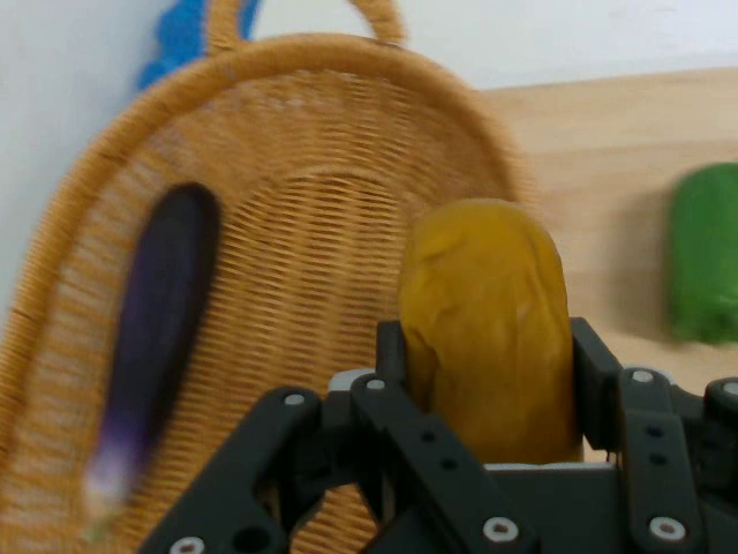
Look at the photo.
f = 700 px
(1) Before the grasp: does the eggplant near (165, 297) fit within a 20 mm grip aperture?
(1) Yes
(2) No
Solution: (2)
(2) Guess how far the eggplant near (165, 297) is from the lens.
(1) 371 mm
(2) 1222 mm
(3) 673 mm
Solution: (1)
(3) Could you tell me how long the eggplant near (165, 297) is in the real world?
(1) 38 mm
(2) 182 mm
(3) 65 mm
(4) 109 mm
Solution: (2)
